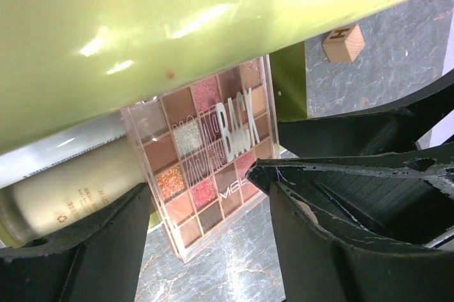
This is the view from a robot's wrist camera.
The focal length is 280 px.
Is the end effector positioned to the right of the small wooden cube at 343,44? Answer yes or no. no
To align with the stationary gripper, must the beige bottle move right? Answer yes or no. yes
For the small wooden cube at 343,44 to reach the palette, which vertical direction in the image does it need to move? down
